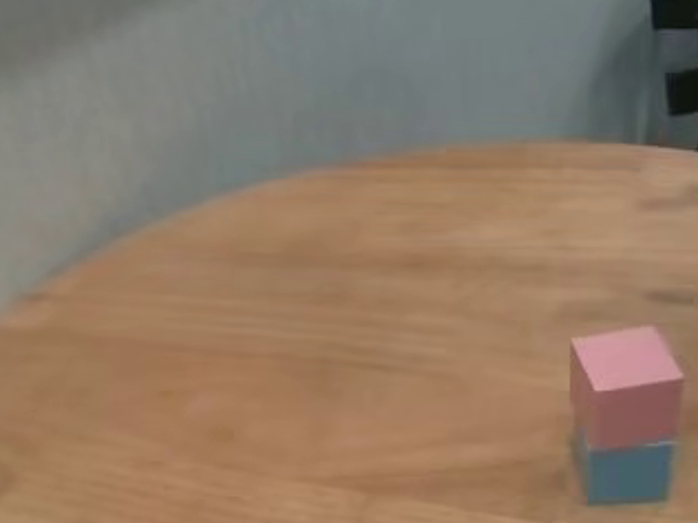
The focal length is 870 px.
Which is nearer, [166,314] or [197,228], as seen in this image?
[166,314]

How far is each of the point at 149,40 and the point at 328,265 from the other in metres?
0.203

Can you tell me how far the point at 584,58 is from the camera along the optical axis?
1.191 metres

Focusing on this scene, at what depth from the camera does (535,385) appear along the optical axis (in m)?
0.388

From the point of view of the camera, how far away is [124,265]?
0.535 meters

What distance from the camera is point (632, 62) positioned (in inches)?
53.26

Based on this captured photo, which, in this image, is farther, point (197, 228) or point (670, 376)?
point (197, 228)

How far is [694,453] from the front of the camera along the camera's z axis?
343mm

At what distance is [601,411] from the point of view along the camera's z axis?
0.986 ft

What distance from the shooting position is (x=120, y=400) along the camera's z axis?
0.423m

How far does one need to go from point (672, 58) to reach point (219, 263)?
1.128 metres

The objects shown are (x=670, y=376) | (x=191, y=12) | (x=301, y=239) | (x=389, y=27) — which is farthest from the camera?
(x=389, y=27)

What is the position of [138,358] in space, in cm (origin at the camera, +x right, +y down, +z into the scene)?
(-11.2, 5.2, 45.2)

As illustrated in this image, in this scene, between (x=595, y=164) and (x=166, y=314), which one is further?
(x=595, y=164)

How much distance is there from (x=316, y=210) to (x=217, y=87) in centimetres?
14.7

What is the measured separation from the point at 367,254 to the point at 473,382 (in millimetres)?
129

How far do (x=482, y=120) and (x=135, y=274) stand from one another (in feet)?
1.848

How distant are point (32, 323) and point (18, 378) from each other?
0.167ft

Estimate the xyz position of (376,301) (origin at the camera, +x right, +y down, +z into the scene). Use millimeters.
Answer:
(14, 22, 462)

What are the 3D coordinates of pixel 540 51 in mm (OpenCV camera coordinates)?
(224, -245, 1076)

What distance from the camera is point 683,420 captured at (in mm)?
359

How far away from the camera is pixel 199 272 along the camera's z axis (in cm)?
51.3

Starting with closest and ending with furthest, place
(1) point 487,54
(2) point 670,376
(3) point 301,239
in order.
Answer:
(2) point 670,376 < (3) point 301,239 < (1) point 487,54
